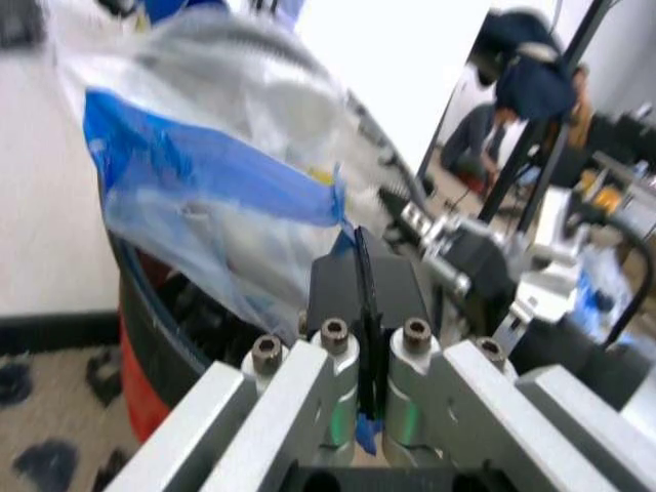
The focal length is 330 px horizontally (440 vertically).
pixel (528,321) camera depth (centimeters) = 20.8
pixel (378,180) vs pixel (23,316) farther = pixel (23,316)
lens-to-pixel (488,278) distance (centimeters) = 22.4
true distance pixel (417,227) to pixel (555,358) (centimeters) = 11.2
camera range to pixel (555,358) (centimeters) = 20.1
